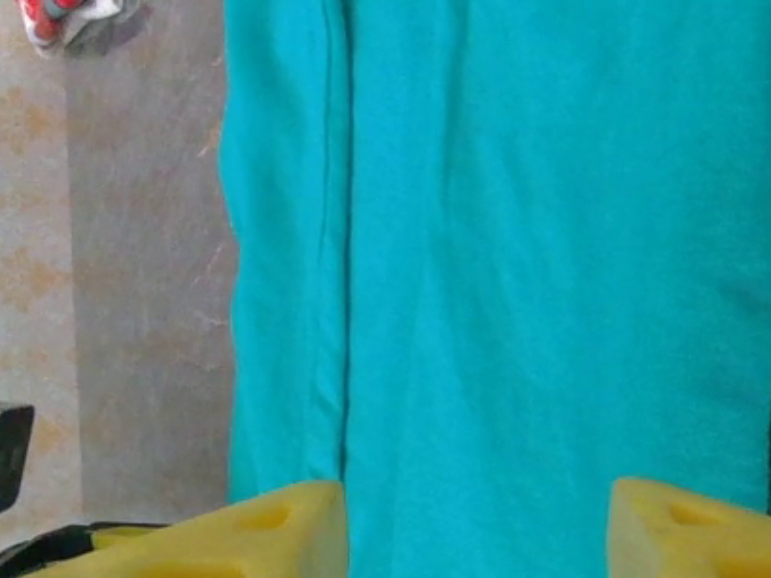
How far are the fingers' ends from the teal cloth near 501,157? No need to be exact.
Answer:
Approximately 9 centimeters
